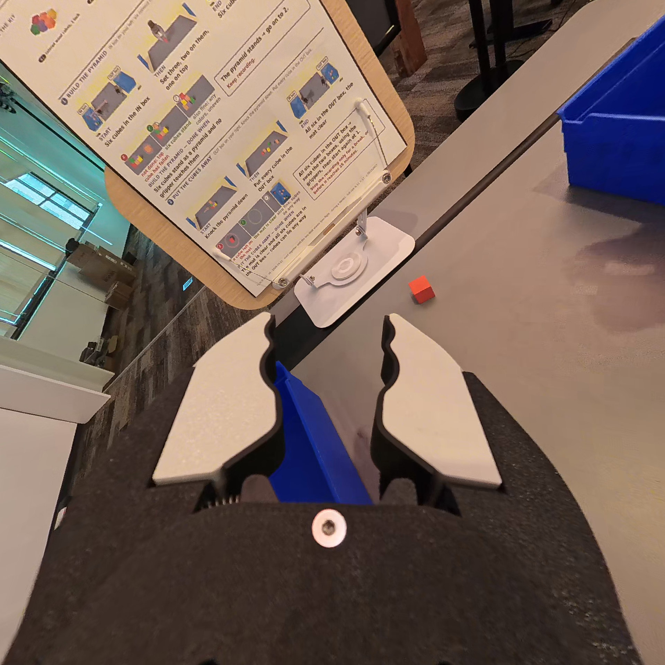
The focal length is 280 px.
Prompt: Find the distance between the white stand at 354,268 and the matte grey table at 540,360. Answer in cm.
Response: 31.3 cm.

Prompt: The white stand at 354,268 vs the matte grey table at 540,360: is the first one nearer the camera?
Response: No.

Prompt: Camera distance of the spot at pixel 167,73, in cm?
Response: 29.3 cm.

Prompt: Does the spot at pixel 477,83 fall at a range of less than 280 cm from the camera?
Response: Yes.

